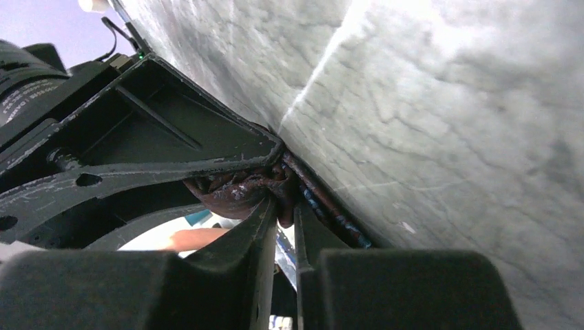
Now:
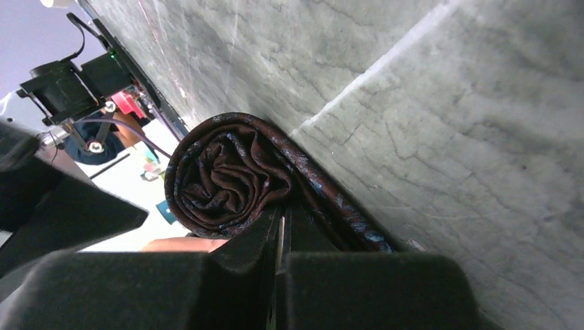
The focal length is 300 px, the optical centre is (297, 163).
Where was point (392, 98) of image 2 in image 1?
[369, 50]
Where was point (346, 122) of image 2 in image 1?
[331, 89]
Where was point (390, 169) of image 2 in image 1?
[375, 138]
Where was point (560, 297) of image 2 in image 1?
[552, 273]
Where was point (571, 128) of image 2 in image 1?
[545, 47]
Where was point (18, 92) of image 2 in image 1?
hidden
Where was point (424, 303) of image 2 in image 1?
on the gripper
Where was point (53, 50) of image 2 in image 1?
[90, 53]
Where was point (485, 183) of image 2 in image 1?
[464, 138]
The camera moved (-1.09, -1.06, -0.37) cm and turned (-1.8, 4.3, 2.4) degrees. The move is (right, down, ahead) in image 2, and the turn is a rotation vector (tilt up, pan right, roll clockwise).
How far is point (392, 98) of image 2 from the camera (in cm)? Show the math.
Same point in image 1: (369, 50)
Lens distortion: small
Corrected for the turn = (369, 50) rotated by (1.8, -4.3, -2.4) degrees = (341, 38)
Disparity in y = 38 - 98 = -60 px
Pixels from centre = 38 - 163 = -125 px
Depth = (focal length * move down - pixels from centre * move ahead) / disparity = (300 * (-1.06) - (-125) * (-0.37)) / (-60) = (-318 - 46.25) / (-60) = -364.25 / (-60) = 6.1 cm
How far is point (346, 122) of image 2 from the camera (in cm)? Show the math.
Same point in image 1: (331, 89)
Lens distortion: small
Corrected for the turn = (331, 89) rotated by (1.8, -4.3, -2.4) degrees = (305, 78)
Disparity in y = 78 - 122 = -44 px
Pixels from centre = 78 - 163 = -85 px
Depth = (focal length * move down - pixels from centre * move ahead) / disparity = (300 * (-1.06) - (-85) * (-0.37)) / (-44) = (-318 - 31.45) / (-44) = -349.45 / (-44) = 7.9 cm
